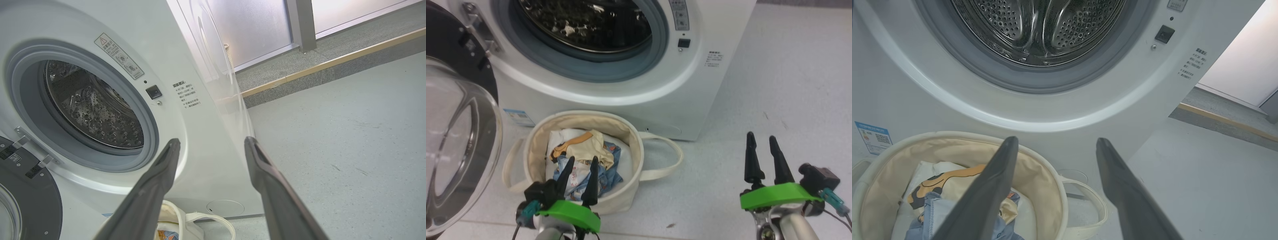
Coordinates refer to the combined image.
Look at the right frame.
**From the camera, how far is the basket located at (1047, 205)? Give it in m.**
roughly 0.38 meters

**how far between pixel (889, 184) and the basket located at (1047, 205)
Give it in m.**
roughly 0.26 meters

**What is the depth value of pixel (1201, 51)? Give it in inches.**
roughly 12 inches

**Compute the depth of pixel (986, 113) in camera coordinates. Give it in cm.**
roughly 39 centimeters

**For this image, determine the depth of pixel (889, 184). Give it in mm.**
roughly 299 millimeters

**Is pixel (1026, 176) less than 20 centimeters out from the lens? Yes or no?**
no

